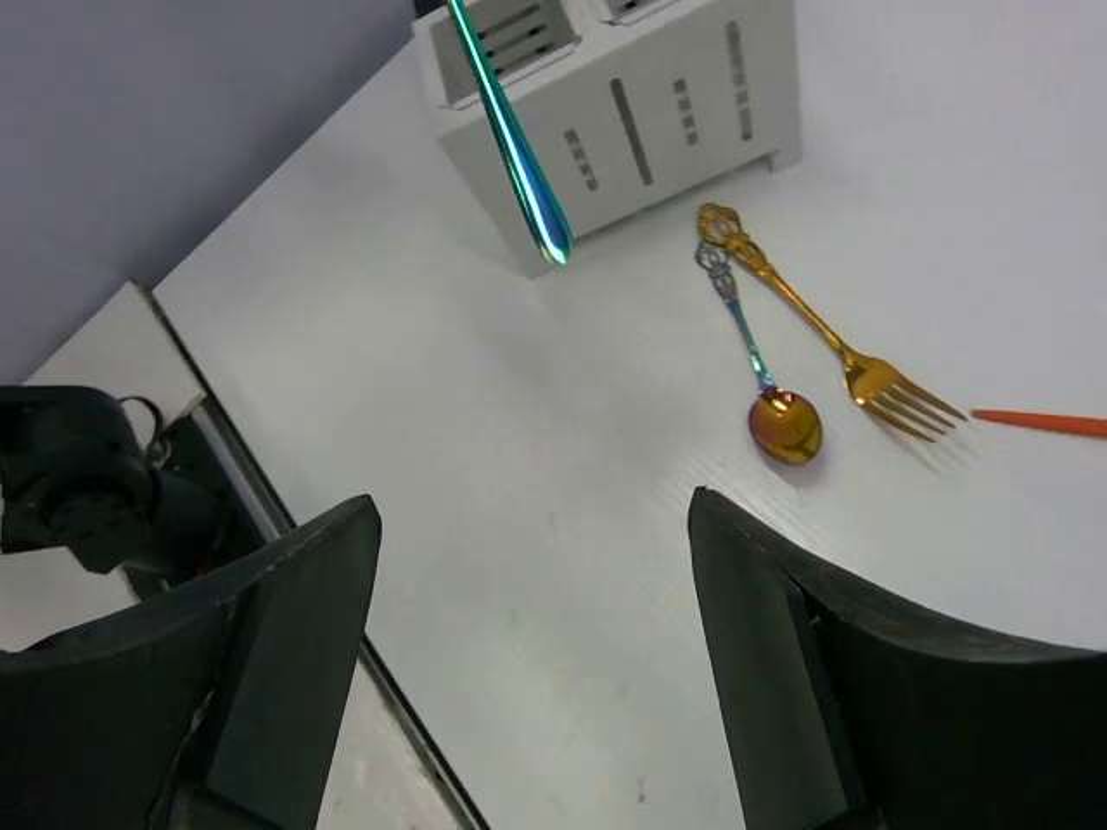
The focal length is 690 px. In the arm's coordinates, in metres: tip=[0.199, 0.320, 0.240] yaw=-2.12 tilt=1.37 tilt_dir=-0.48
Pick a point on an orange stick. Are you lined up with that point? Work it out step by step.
Orange stick: pixel (1081, 424)
Where the gripper would land if lowered vertically: (700, 656)
Gap right in the picture ≈ 0.185 m
Gap up in the picture ≈ 0.088 m
Picture right, in the arm's axes = (cos(yaw), sin(yaw)) = (cos(-2.12), sin(-2.12)) = (-0.522, -0.853)
Picture up, in the arm's axes = (-sin(yaw), cos(yaw)) = (0.853, -0.522)
Move = gap right × picture right + gap up × picture up = 0.185 × (-0.522, -0.853) + 0.088 × (0.853, -0.522) = (-0.022, -0.204) m
New position = tip + move = (0.199, 0.320) + (-0.022, -0.204) = (0.177, 0.116) m
Distance to move = √((-0.022)² + (-0.204)²) = 0.205 m
Lined up (within 0.02 m)? 0.205 ≥ 0.02, so no
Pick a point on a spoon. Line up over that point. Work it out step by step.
Spoon: pixel (786, 427)
Where the gripper would land if lowered vertically: (700, 656)
Gap right in the picture ≈ 0.058 m
Gap up in the picture ≈ 0.101 m
Picture right, in the arm's axes = (cos(yaw), sin(yaw)) = (cos(-2.12), sin(-2.12)) = (-0.522, -0.853)
Picture up, in the arm's axes = (-sin(yaw), cos(yaw)) = (0.853, -0.522)
Move = gap right × picture right + gap up × picture up = 0.058 × (-0.522, -0.853) + 0.101 × (0.853, -0.522) = (0.056, -0.102) m
New position = tip + move = (0.199, 0.320) + (0.056, -0.102) = (0.255, 0.218) m
Distance to move = √(0.056² + (-0.102)²) = 0.116 m
Lined up before moving (within 0.02 m)? 0.116 ≥ 0.02, so no
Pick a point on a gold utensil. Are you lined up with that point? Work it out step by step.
Gold utensil: pixel (877, 388)
Where the gripper would land if lowered vertically: (700, 656)
Gap right in the picture ≈ 0.106 m
Gap up in the picture ≈ 0.122 m
Picture right, in the arm's axes = (cos(yaw), sin(yaw)) = (cos(-2.12), sin(-2.12)) = (-0.522, -0.853)
Picture up, in the arm's axes = (-sin(yaw), cos(yaw)) = (0.853, -0.522)
Move = gap right × picture right + gap up × picture up = 0.106 × (-0.522, -0.853) + 0.122 × (0.853, -0.522) = (0.049, -0.154) m
New position = tip + move = (0.199, 0.320) + (0.049, -0.154) = (0.248, 0.166) m
Distance to move = √(0.049² + (-0.154)²) = 0.162 m
Lined up (within 0.02 m)? 0.162 ≥ 0.02, so no
